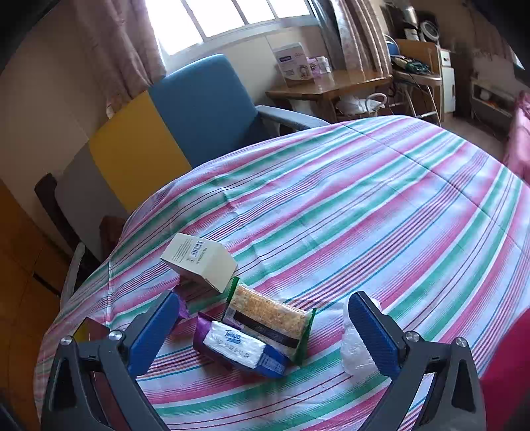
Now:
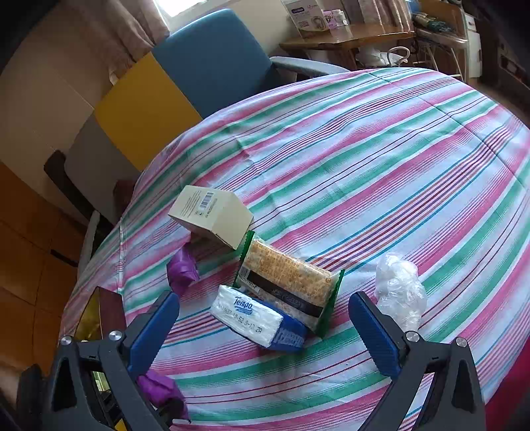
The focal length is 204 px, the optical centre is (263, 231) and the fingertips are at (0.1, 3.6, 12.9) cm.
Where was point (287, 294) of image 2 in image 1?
[268, 330]
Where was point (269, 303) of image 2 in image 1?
[254, 336]
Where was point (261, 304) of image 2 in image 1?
[248, 335]
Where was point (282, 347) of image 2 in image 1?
[265, 371]
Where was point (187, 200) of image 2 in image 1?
[179, 247]
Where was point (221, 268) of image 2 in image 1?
[209, 309]
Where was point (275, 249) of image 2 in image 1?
[257, 293]
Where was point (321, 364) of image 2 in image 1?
[301, 388]
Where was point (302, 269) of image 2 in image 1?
[281, 309]
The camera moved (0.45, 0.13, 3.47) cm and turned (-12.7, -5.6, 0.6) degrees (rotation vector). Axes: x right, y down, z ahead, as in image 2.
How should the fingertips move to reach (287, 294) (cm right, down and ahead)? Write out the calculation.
In image 1: (268, 330)
Lens distortion: too large to triangulate
Estimated depth ≈ 16.3 cm
Right of the camera ≈ 1.9 cm
Down from the camera ≈ 5.2 cm
From the fingertips = (right, down, depth) - fingertips = (1.9, 5.2, 16.3) - (0.1, 3.6, 12.9) = (1.8, 1.6, 3.4) cm
Is that point where the fingertips would close? no
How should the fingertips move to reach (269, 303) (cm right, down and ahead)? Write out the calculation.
In image 1: (254, 336)
Lens distortion: too large to triangulate
Estimated depth ≈ 16.8 cm
Right of the camera ≈ 0.5 cm
Down from the camera ≈ 6.2 cm
From the fingertips = (right, down, depth) - fingertips = (0.5, 6.2, 16.8) - (0.1, 3.6, 12.9) = (0.4, 2.6, 3.9) cm
Is that point where the fingertips would close? no
